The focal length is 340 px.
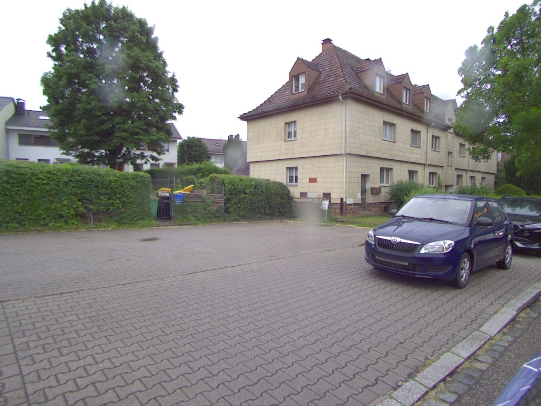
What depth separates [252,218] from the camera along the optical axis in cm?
1641

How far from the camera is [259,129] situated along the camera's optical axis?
22223 millimetres

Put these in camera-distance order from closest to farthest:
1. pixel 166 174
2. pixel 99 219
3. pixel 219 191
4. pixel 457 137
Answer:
pixel 99 219 → pixel 219 191 → pixel 457 137 → pixel 166 174

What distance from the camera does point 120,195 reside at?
1212 centimetres

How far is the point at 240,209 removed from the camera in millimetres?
15960

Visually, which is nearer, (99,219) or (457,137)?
(99,219)

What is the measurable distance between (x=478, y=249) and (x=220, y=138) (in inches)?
2378

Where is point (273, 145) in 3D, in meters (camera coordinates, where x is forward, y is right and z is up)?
(21.25, 0.21, 3.50)

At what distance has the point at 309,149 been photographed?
19.1 meters

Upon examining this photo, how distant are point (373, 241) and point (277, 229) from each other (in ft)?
21.5

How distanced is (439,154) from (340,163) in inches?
469

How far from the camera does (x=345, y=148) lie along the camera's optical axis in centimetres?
1737

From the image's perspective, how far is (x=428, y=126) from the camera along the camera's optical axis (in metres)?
23.9

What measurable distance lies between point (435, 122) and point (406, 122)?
3771 millimetres

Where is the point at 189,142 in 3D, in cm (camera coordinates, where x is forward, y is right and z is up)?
(5225, -1270, 906)

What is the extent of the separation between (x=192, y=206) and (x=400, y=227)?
10158 mm

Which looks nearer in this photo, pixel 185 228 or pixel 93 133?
pixel 185 228

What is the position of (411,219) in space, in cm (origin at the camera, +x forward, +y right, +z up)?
(602, 250, -28)

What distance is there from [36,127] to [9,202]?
32.8 m

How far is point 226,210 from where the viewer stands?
629 inches

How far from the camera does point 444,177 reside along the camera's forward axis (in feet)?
87.3

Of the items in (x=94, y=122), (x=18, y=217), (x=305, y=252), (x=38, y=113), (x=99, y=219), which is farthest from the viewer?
(x=38, y=113)

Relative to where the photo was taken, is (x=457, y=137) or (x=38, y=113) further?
(x=38, y=113)
